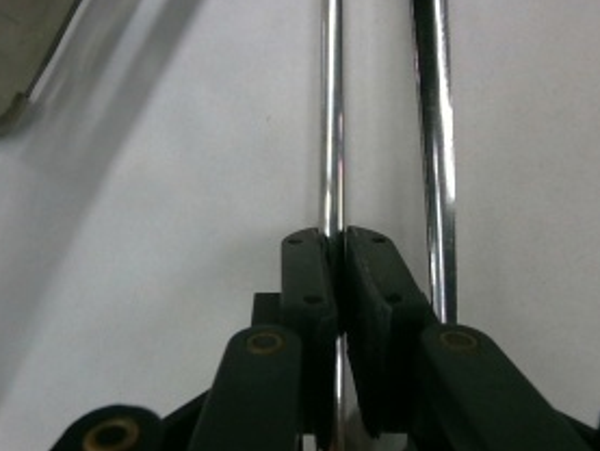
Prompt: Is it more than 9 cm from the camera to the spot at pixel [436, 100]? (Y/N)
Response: Y

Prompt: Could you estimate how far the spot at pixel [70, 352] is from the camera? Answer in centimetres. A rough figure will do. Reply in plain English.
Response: The spot at pixel [70, 352] has a depth from the camera of 11 cm.

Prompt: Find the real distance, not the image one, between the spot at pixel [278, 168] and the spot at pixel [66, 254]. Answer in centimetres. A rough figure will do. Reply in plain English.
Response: The spot at pixel [278, 168] and the spot at pixel [66, 254] sit about 5 cm from each other.

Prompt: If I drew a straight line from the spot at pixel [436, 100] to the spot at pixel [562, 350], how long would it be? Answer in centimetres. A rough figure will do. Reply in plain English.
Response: The real-world distance between the spot at pixel [436, 100] and the spot at pixel [562, 350] is approximately 7 cm.

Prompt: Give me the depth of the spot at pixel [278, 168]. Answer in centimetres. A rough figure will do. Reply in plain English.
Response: Along the camera's viewing axis, the spot at pixel [278, 168] is 11 cm out.

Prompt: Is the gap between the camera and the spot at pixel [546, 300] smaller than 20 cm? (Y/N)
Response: Y

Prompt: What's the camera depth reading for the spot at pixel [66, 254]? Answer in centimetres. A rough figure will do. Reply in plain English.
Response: The range from the camera to the spot at pixel [66, 254] is 11 cm.

